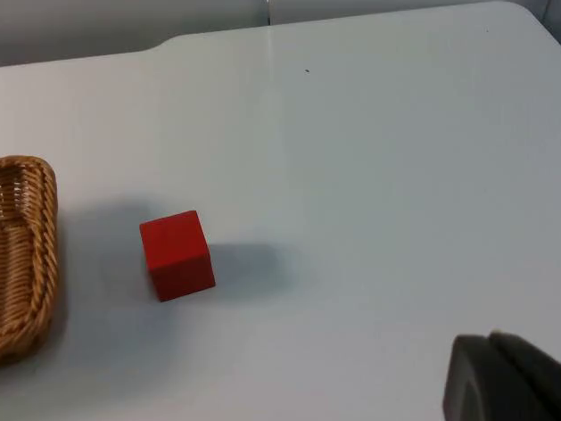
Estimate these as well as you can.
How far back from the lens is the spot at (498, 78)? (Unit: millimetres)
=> 660 millimetres
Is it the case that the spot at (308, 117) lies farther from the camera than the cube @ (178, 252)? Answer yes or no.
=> yes
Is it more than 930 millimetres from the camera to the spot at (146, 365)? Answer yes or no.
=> no
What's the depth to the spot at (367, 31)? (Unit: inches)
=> 29.3 inches
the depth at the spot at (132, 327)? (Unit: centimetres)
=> 44.6 centimetres
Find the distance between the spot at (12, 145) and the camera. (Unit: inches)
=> 24.0 inches
